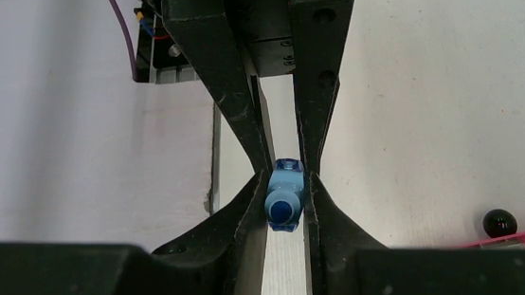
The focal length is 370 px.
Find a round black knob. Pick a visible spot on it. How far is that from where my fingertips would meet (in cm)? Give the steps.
Where the fingertips would meet: pixel (287, 180), depth ≈ 14.9 cm
Round black knob: pixel (499, 223), depth ≈ 35.3 cm
Ahead = object depth - fingertip depth = 35.3 - 14.9 = 20.4 cm
Right of the fingertips ≈ 19.5 cm
Down from the fingertips ≈ 6.4 cm
Distance = sqrt(ahead^2 + right^2 + down^2) = sqrt(20.4^2 + 19.5^2 + 6.4^2) = 28.9 cm
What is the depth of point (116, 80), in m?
0.53
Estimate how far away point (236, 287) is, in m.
0.07
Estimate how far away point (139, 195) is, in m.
0.47
